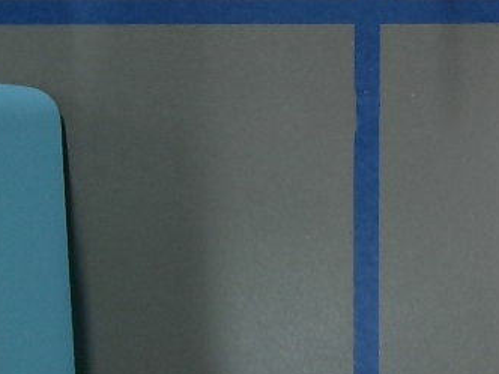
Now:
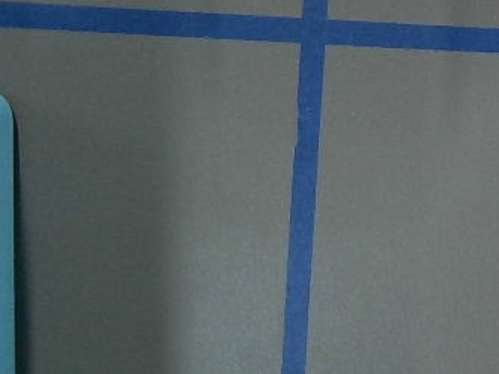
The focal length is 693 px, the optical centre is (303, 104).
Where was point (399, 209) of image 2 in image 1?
[467, 193]
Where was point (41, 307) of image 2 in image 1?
[98, 316]
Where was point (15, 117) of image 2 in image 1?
[63, 118]
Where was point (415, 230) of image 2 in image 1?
[486, 214]
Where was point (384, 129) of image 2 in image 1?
[446, 109]
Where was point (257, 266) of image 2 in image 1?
[322, 261]
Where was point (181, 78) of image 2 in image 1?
[232, 68]
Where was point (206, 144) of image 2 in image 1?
[262, 136]
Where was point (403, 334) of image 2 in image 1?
[479, 325]
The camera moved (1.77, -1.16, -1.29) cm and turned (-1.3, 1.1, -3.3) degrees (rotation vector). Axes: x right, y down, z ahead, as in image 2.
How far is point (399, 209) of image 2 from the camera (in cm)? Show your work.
In image 1: (467, 193)
Lens distortion: small
With the camera's turn undone = (467, 193) rotated by (1.3, -1.1, 3.3) degrees = (448, 186)
Parallax in x = 448 - 399 = 49 px
Pixels from centre = 448 - 303 = 145 px
Depth = (focal length * move right - pixels from centre * move ahead) / parallax = (693 * 1.77 - 145 * (-1.29)) / 49 = (1226.61 - (-187.05)) / 49 = 1413.66 / 49 = 28.9 cm
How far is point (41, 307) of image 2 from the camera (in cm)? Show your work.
In image 1: (98, 316)
Lens distortion: small
With the camera's turn undone = (98, 316) rotated by (1.3, -1.1, 3.3) degrees = (73, 288)
Parallax in x = 73 - 41 = 32 px
Pixels from centre = 73 - 303 = -230 px
Depth = (focal length * move right - pixels from centre * move ahead) / parallax = (693 * 1.77 - (-230) * (-1.29)) / 32 = (1226.61 - 296.7) / 32 = 929.91 / 32 = 29.1 cm
